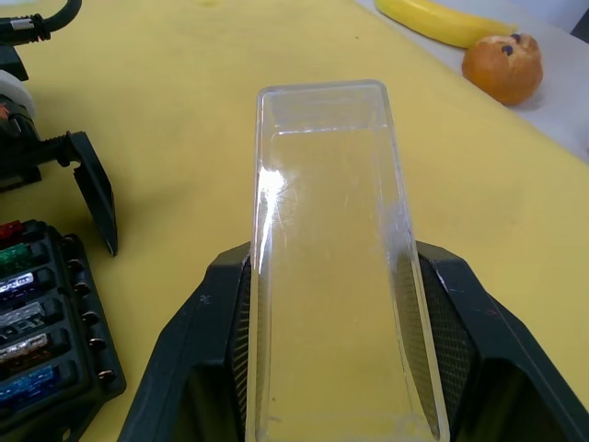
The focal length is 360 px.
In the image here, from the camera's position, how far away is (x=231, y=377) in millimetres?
59

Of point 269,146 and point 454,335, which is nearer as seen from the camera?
point 454,335

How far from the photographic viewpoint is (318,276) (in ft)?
0.298

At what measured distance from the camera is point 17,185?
21.0cm

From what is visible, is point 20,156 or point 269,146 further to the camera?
point 20,156

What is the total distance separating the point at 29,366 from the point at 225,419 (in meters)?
0.111

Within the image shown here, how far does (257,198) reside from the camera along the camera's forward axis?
103mm

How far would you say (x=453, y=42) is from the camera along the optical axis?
0.426m

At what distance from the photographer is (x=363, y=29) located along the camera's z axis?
0.408 m

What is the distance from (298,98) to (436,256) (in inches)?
2.33

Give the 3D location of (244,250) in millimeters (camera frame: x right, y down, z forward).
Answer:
(-13, 8, 92)

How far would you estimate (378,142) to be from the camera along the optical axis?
10.8 centimetres

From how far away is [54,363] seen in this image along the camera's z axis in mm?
133

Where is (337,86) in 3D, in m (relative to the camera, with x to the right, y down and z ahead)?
(0.012, -0.039, 0.105)

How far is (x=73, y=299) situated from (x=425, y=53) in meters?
0.405

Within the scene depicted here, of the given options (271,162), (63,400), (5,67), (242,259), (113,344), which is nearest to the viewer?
(242,259)
